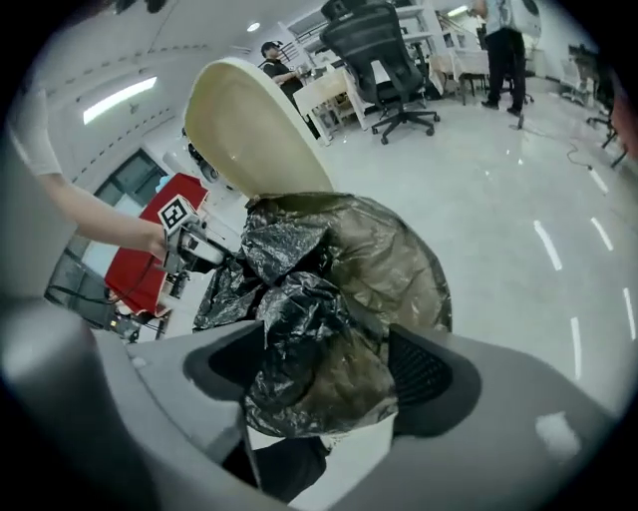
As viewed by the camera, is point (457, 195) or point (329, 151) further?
point (329, 151)

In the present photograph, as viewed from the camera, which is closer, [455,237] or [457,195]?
[455,237]

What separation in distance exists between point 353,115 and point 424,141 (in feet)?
6.43

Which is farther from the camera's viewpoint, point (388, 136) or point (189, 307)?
point (189, 307)

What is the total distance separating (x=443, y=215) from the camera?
519 millimetres

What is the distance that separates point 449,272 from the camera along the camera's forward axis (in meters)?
0.41

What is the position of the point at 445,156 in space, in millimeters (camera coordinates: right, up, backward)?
(740, 578, -669)

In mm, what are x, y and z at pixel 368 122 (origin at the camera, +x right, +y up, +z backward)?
(544, 1545, -1432)

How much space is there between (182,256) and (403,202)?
84.4cm

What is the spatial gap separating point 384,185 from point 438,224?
0.40 m

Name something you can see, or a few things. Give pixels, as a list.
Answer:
- black office chair [384,60]
- ceiling light [118,101]

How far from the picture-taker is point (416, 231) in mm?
551

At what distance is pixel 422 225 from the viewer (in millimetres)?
550

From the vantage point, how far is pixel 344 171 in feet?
3.62

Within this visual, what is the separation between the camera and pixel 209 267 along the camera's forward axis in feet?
0.97

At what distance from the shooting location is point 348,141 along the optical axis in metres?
1.46

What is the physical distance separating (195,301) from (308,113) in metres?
2.40

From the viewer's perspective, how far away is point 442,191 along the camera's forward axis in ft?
1.89
